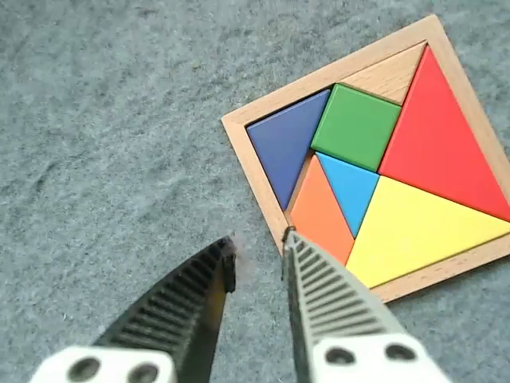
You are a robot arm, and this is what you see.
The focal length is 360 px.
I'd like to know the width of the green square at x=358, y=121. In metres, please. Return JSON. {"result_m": 0.03}
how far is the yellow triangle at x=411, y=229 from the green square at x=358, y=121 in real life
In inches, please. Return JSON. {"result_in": 2}
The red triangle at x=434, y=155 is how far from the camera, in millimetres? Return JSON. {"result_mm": 178}
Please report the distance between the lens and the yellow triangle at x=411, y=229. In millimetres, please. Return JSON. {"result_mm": 178}
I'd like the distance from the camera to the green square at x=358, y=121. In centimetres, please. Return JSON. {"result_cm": 18}
